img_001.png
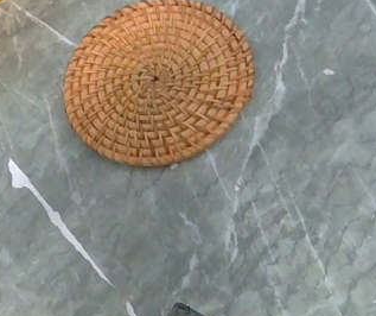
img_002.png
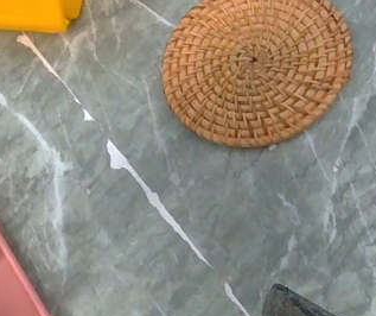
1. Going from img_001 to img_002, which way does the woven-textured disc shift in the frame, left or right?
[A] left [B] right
B
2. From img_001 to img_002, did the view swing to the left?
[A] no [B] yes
B
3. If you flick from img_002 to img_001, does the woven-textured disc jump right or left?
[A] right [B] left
B
